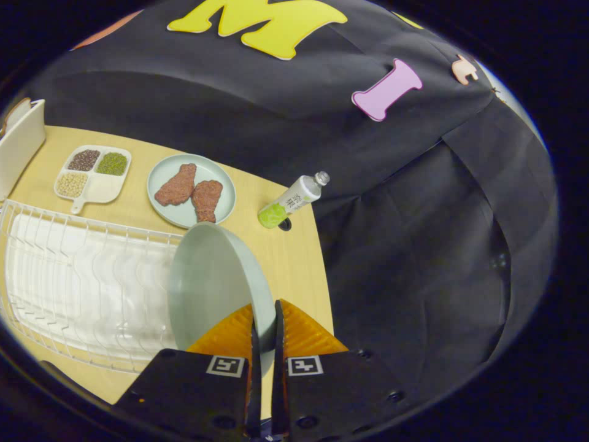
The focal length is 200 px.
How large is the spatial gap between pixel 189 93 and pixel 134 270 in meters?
0.472

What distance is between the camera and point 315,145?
61.7 centimetres

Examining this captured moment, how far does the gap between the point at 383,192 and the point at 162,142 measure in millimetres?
897

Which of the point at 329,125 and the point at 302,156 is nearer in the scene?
the point at 329,125

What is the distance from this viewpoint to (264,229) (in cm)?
49.9

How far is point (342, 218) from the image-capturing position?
3.200 ft

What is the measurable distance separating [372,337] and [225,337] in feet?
2.988

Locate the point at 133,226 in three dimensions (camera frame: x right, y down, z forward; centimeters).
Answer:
(-29.6, 0.9, 27.7)

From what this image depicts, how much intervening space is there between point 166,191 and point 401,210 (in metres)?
0.847

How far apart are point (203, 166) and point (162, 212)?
0.636 ft

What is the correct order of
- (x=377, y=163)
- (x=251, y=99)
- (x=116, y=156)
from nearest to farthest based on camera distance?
1. (x=116, y=156)
2. (x=251, y=99)
3. (x=377, y=163)

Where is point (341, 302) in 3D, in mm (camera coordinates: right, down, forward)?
(241, 450, 874)

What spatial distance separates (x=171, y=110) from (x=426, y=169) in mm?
956

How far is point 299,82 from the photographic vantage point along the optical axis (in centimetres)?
38.5

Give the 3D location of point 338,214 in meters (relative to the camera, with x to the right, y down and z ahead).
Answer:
(0.228, -0.038, 0.995)

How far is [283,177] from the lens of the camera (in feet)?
2.398

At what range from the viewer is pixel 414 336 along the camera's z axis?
22.34 inches

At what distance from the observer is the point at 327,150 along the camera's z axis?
0.647 meters

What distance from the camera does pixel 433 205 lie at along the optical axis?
666 millimetres

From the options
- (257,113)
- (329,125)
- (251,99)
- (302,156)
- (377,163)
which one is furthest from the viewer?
(377,163)

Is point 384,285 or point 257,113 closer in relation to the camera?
point 257,113

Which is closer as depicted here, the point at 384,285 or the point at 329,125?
the point at 329,125

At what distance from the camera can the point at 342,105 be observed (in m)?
0.477
